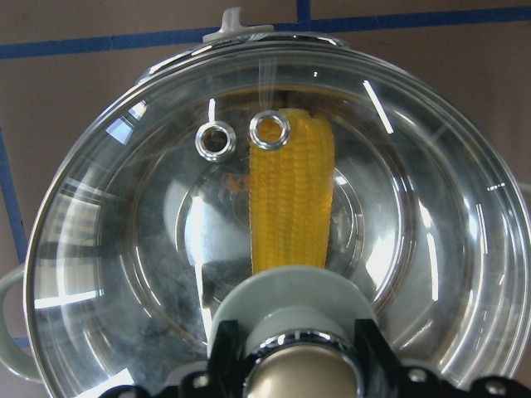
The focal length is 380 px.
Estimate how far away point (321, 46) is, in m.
0.167
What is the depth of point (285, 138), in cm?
20.3
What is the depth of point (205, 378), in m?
0.110
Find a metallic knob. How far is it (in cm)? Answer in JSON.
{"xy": [304, 377], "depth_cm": 12.4}
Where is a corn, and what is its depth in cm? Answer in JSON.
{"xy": [289, 199], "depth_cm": 21.2}
